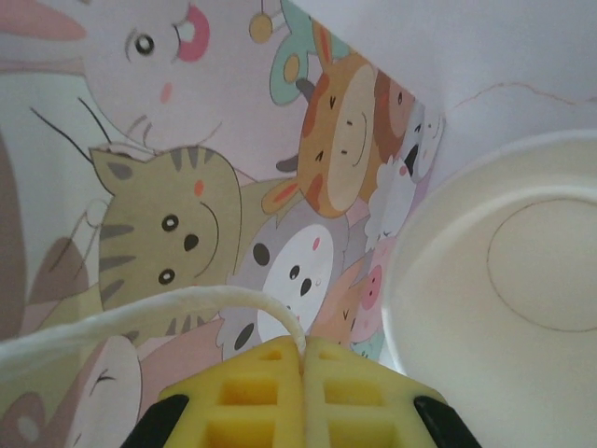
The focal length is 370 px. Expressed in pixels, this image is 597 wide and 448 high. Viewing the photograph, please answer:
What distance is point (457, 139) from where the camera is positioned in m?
0.227

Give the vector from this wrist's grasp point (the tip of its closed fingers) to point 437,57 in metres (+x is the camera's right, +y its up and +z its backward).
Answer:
(0.088, 0.139, -0.137)

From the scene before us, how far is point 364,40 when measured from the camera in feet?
0.848

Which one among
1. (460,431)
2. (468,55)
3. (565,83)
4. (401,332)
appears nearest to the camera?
(460,431)

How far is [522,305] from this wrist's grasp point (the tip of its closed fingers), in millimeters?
140

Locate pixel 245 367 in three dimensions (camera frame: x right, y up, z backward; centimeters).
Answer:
(-1.0, -2.9, -7.4)

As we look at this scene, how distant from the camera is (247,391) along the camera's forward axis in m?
0.072

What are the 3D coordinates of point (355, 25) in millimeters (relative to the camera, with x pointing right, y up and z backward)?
(42, 142, -261)

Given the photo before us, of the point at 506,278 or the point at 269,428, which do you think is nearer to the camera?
the point at 269,428

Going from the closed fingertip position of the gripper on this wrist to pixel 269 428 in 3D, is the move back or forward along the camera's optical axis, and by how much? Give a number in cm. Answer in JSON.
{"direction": "back", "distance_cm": 3.6}

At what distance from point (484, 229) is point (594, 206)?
46mm

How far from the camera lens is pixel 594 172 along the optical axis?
0.491ft

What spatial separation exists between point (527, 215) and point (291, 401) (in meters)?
0.162

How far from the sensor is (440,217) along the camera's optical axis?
10.5 cm

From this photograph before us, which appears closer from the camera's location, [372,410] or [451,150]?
[372,410]

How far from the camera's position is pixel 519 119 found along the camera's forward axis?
8.17 inches

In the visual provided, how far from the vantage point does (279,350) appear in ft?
0.271

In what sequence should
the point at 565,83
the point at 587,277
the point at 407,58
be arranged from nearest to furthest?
the point at 587,277
the point at 565,83
the point at 407,58

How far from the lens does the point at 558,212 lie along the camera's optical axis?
16.9 centimetres

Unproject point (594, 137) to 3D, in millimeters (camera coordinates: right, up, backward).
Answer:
(140, 40, -170)

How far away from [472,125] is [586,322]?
0.121 metres

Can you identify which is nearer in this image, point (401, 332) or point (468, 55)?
point (401, 332)

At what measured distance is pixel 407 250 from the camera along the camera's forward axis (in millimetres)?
105
